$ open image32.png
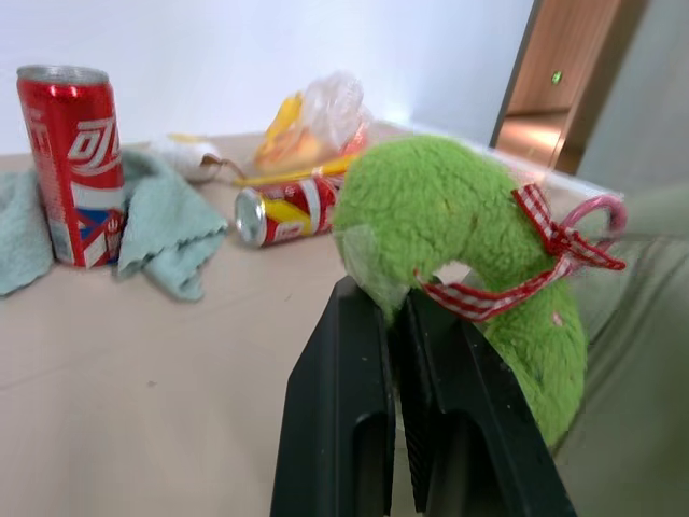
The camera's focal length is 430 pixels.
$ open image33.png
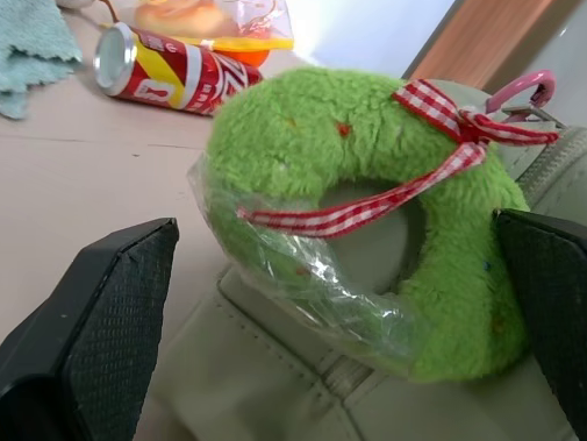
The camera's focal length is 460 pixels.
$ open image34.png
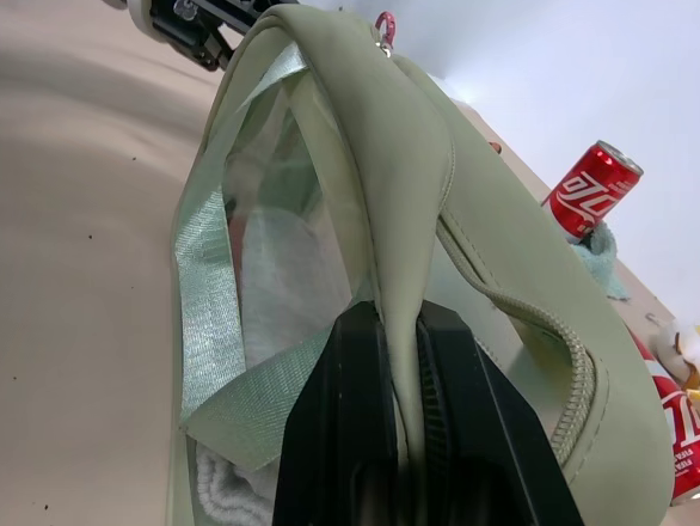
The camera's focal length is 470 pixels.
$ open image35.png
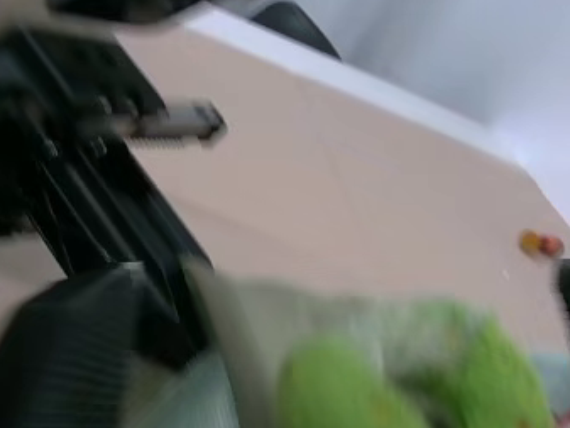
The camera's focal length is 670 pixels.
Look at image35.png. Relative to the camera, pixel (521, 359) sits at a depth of 14 cm.
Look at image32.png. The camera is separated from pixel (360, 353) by 7 cm.
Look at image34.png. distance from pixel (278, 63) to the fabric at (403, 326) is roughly 12 cm
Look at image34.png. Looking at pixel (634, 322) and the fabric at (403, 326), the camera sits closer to the fabric at (403, 326).
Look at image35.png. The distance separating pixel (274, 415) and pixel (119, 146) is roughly 10 cm.
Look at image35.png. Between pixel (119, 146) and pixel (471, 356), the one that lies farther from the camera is pixel (119, 146).
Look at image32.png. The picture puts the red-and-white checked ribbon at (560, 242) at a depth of 9 cm.
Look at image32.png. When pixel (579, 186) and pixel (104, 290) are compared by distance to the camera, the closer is pixel (104, 290).
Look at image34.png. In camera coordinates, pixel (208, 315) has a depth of 18 cm.
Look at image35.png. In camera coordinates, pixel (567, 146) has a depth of 79 cm.
